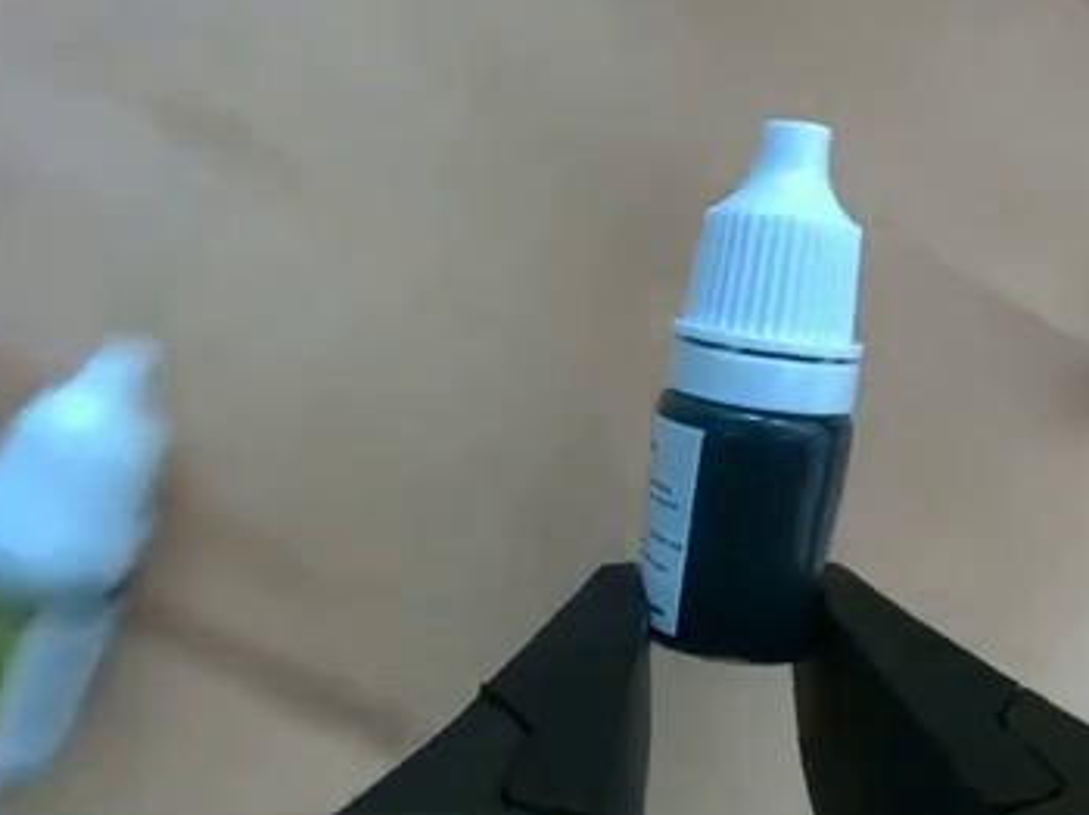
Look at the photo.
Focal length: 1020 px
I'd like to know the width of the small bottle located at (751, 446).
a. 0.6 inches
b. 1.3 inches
a

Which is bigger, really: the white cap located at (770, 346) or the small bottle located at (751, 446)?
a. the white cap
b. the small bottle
b

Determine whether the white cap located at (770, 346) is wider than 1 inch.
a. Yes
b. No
b

